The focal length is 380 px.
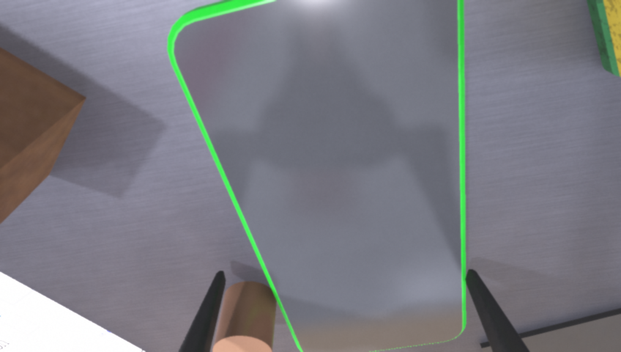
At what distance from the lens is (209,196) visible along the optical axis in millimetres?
130

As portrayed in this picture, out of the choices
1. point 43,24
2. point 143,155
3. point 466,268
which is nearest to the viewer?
point 43,24

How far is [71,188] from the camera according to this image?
0.421ft

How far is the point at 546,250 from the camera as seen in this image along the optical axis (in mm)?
146

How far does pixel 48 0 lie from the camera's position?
95 mm

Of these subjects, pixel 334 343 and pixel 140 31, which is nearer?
pixel 140 31

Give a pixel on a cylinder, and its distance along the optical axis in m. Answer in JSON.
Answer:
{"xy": [246, 319], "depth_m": 0.140}

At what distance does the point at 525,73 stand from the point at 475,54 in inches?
0.64

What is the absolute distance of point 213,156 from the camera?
0.370ft

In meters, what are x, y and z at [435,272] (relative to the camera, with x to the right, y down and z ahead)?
(0.046, 0.035, 0.140)

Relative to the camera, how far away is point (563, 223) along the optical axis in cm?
13.8

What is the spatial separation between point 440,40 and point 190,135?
0.248 feet

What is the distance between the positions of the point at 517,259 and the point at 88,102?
0.523 feet

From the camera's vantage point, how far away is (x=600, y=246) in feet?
0.48

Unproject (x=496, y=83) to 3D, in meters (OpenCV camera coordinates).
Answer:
(0.053, -0.026, 0.108)

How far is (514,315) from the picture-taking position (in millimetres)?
169

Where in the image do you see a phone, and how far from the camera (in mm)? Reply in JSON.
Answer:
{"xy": [341, 157], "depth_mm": 112}

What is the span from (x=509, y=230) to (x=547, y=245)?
0.73 inches

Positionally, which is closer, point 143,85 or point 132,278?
point 143,85
